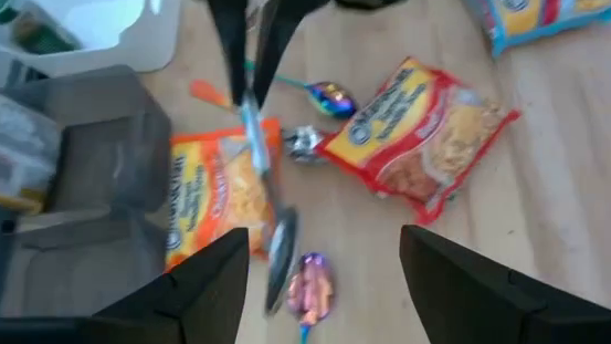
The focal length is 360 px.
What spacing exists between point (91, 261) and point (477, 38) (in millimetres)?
473

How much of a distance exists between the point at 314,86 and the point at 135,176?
0.196m

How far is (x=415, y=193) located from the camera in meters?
0.299

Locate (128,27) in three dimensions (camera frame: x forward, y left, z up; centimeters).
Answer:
(36.0, 18.2, 14.9)

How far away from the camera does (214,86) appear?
16.35 inches

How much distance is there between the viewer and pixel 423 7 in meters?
0.407

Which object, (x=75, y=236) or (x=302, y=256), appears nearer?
(x=302, y=256)

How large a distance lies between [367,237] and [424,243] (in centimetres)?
24.9

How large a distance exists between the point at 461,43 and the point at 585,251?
0.227 meters

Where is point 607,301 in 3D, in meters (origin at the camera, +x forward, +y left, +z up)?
(0.292, -0.239, -0.103)

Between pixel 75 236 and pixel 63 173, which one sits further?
pixel 63 173

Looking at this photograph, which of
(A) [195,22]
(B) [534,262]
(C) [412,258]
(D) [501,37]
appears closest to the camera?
(C) [412,258]

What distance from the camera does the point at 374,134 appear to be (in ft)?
1.062

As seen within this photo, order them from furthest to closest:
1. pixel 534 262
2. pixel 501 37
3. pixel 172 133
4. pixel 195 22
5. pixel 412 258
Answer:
pixel 195 22, pixel 172 133, pixel 501 37, pixel 534 262, pixel 412 258

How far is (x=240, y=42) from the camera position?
20.8 centimetres

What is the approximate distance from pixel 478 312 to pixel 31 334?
7.2cm

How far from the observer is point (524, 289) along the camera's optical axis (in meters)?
0.067

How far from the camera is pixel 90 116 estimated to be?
414 millimetres

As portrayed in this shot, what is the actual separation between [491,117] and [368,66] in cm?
13.8

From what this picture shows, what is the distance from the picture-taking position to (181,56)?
438mm

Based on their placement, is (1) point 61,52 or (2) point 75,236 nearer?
(2) point 75,236

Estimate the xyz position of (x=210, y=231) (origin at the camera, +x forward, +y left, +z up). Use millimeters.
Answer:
(316, 85, -53)

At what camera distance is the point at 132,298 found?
0.063 meters
